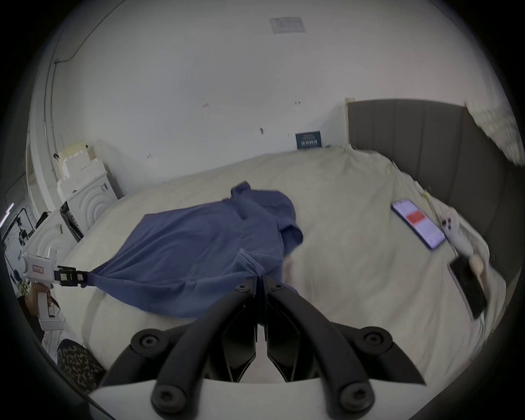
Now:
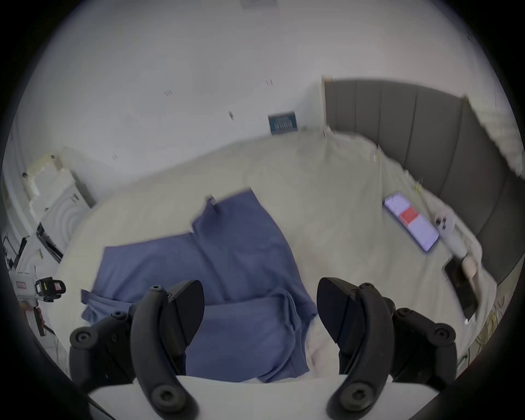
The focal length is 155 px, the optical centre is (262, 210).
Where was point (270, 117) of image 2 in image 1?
[297, 135]
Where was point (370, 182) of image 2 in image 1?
[381, 190]
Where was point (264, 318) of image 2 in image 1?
hidden
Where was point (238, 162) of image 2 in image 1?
[266, 170]
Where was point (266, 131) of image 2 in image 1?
[293, 147]
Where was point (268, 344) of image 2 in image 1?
hidden
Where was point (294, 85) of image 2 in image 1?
[320, 105]
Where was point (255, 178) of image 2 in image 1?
[280, 183]
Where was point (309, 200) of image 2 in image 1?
[326, 202]
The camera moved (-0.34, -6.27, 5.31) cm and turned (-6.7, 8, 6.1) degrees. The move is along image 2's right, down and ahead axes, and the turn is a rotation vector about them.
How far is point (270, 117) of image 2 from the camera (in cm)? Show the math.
In image 1: (297, 135)
Lens distortion: too large to triangulate
Depth by eye ≈ 86.7 cm
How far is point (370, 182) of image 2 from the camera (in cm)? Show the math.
In image 1: (381, 190)
Lens distortion: too large to triangulate
Depth by eye ≈ 35.4 cm
